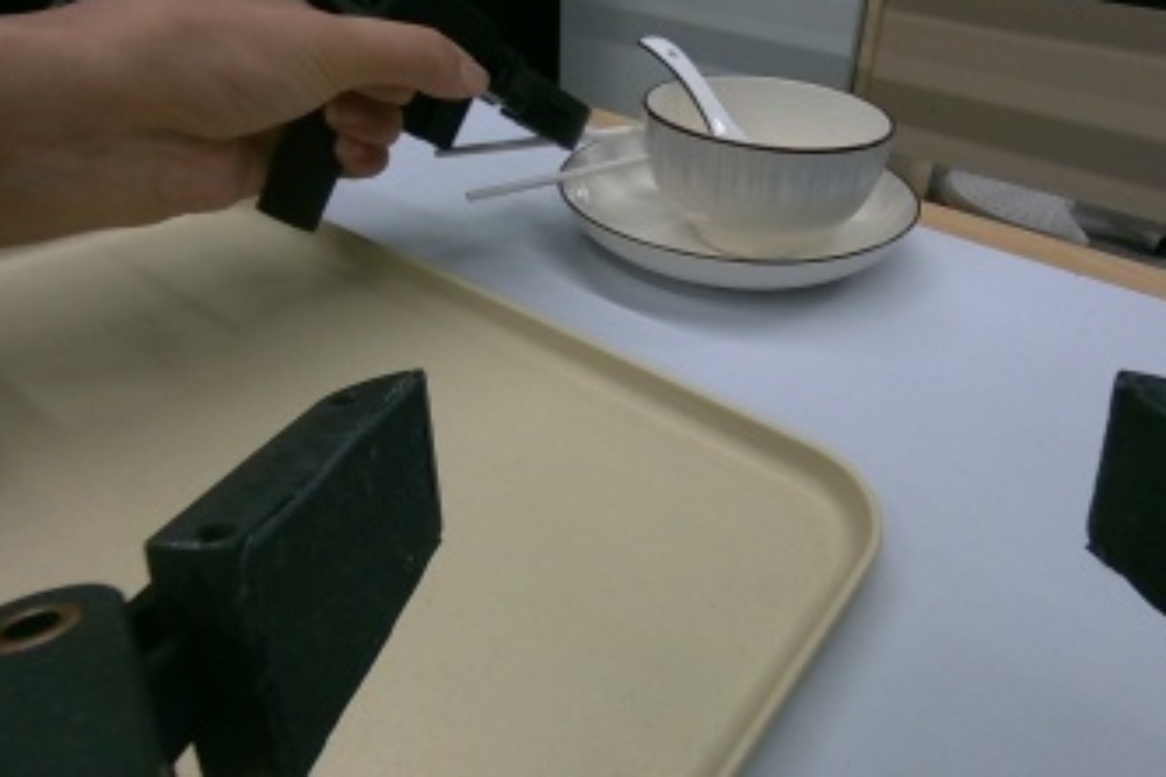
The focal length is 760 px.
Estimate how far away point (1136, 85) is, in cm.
118.1
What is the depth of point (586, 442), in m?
0.250
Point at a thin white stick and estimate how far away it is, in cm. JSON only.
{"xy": [502, 190], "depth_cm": 39.3}
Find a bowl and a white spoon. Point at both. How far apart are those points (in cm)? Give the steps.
Bowl: at (765, 190), depth ≈ 31.2 cm
White spoon: at (674, 57), depth ≈ 37.8 cm
Difference across the image ≈ 9.0 cm
Depth difference = 37.8 − 31.2 = 6.6 cm
Distance = √(difference across the image² + depth difference²) = √(9.0² + 6.6²) = 11.2 cm
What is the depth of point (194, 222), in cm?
36.5
